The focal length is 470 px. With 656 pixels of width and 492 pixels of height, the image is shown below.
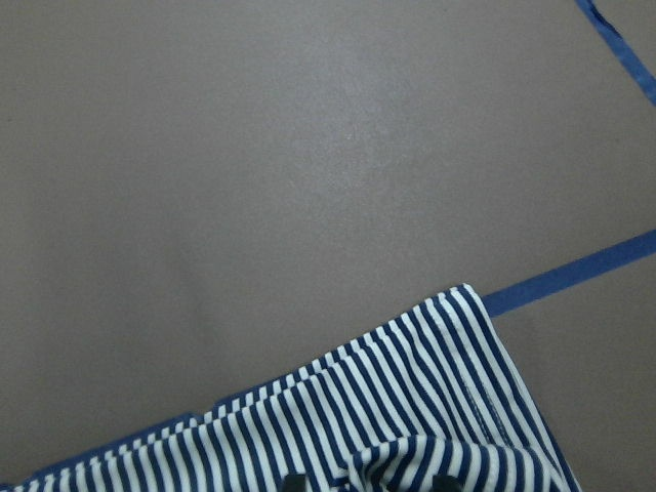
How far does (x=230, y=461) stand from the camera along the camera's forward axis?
7.45 inches

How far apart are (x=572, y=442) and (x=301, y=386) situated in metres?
0.111

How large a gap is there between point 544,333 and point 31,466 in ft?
0.735

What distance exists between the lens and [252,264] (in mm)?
223

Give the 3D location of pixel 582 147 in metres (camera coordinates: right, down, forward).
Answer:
(0.127, -0.049, 0.238)

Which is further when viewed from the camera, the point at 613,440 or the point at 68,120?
the point at 68,120

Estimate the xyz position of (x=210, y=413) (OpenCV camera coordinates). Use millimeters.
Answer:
(-50, 71, 199)

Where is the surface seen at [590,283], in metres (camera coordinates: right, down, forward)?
(0.118, 0.018, 0.213)

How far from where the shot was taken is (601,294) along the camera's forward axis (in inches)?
8.30

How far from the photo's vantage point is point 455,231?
0.738 ft

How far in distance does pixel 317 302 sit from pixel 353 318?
0.018 meters

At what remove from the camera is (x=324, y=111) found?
0.829ft

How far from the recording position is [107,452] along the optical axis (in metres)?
0.196

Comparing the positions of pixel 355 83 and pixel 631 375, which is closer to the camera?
pixel 631 375

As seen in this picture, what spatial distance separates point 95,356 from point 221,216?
8.4 centimetres

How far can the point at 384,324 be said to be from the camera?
0.689ft

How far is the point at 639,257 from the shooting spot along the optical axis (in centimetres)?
21.6

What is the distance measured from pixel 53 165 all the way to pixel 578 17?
29.9cm

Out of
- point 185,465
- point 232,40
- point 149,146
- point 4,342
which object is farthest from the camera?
point 232,40

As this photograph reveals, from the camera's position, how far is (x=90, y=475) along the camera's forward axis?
0.189 metres

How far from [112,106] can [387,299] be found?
7.20 inches

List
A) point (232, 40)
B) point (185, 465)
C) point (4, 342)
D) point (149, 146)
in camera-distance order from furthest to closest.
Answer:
point (232, 40) → point (149, 146) → point (4, 342) → point (185, 465)
